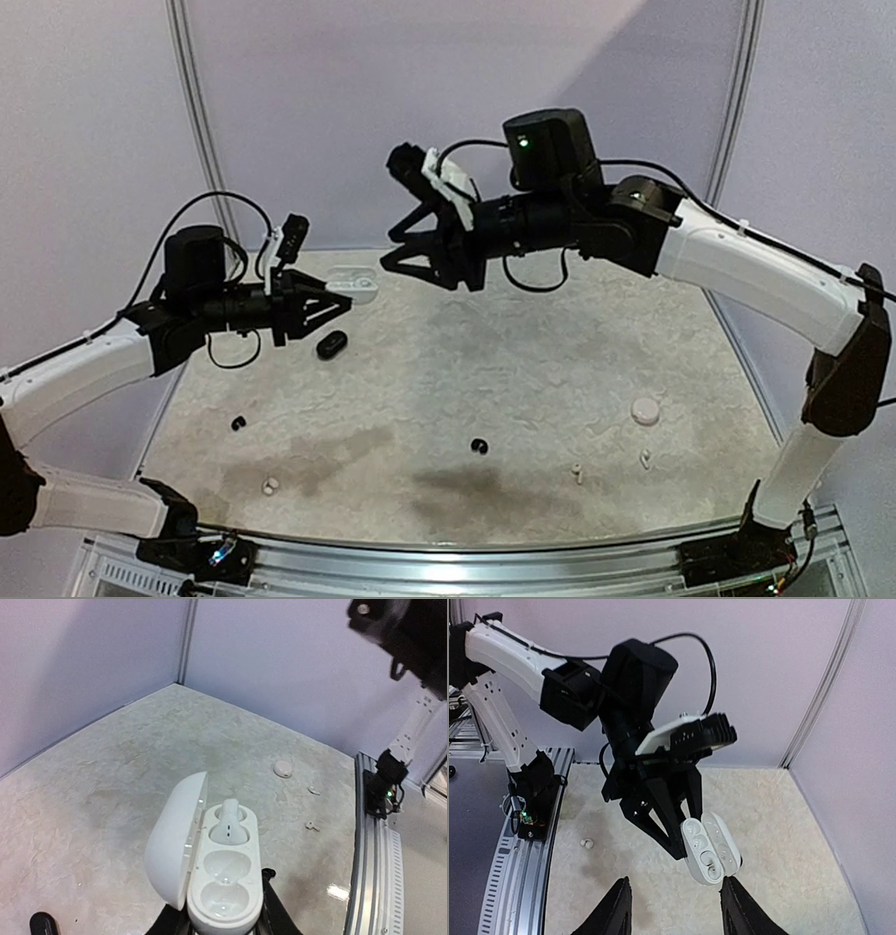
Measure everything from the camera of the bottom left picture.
Of the two, the rail at pixel <368, 880> and the spot at <190, 792>, the farther is the rail at pixel <368, 880>.
Of the spot at <240, 649> and the open white charging case at pixel <210, 863>, the camera is closer to the open white charging case at pixel <210, 863>.
The camera is separated from the spot at <160, 647> by 73.2 centimetres.
Depth-wise, of the spot at <255, 760> and the spot at <50, 888>, the nearer is the spot at <50, 888>.
The spot at <268, 695> lies at roughly 82.1 centimetres from the camera.
The picture puts the spot at <189, 859> at a depth of 7.0 centimetres.
distance from the spot at <255, 760> to the open white charging case at pixel <210, 863> is roughly 53.5 centimetres
